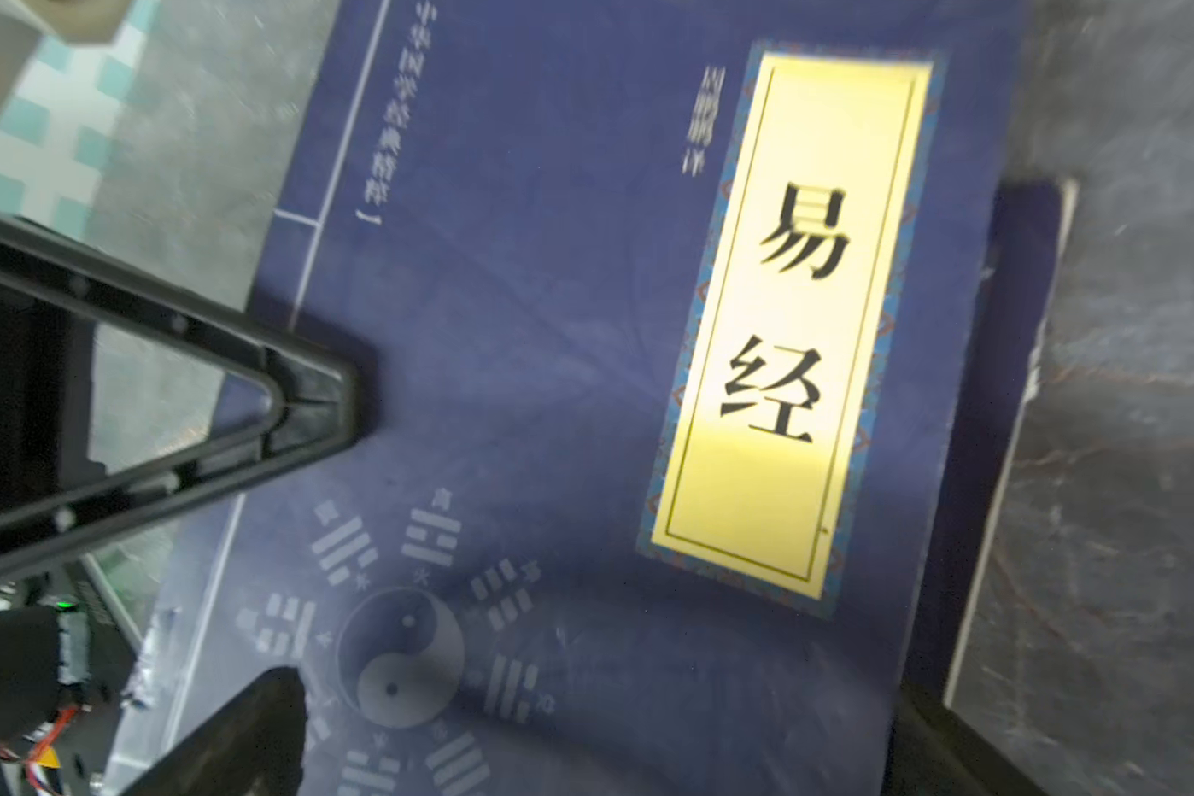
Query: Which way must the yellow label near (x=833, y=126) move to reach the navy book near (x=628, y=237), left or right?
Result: Left
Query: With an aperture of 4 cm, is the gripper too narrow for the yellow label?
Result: No
